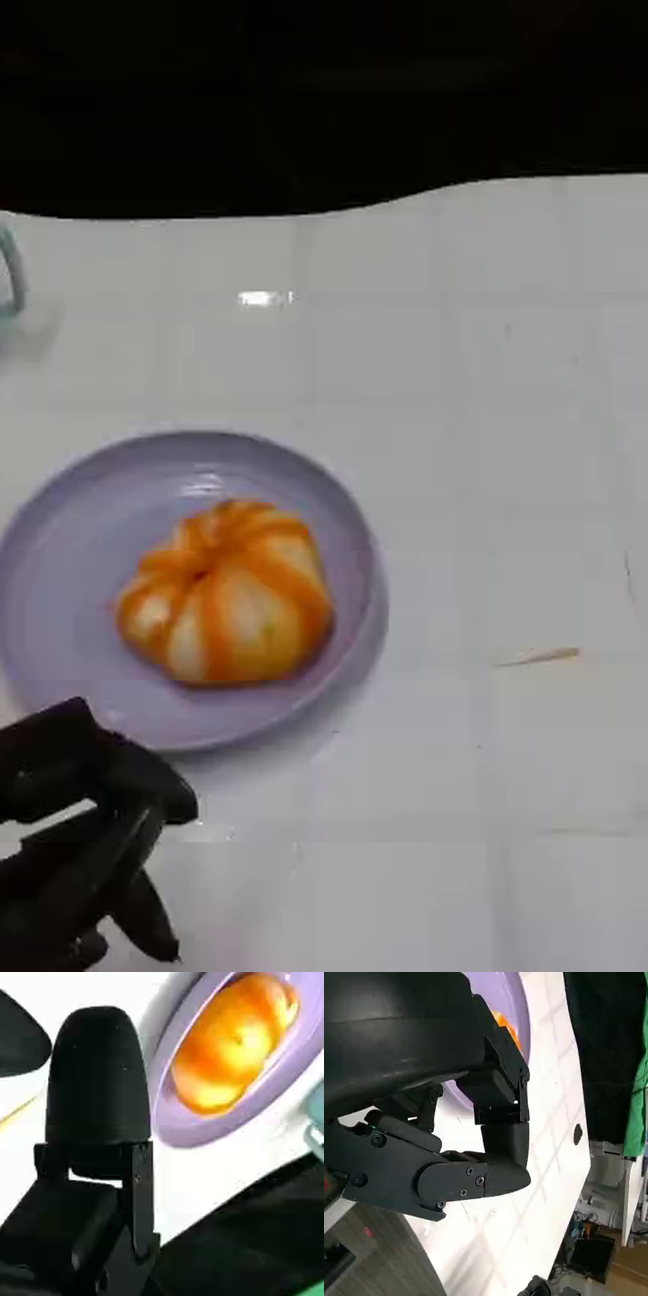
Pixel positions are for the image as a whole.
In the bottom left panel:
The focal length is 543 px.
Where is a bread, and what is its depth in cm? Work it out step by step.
Pixel: (238, 1040)
Edges: (188, 1109), (274, 977)
Size in the image = sqrt((274 - 188)^2 + (1109 - 977)^2) = 158 px
Physical size: about 9.8 cm
Depth = focal length * physical size / size in the image = 543 * 9.8 / 158 = 33.7 cm
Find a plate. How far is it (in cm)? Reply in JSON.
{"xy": [318, 975], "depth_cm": 38.0}
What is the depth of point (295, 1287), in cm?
96.1
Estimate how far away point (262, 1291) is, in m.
0.96
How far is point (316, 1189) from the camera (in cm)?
106.8
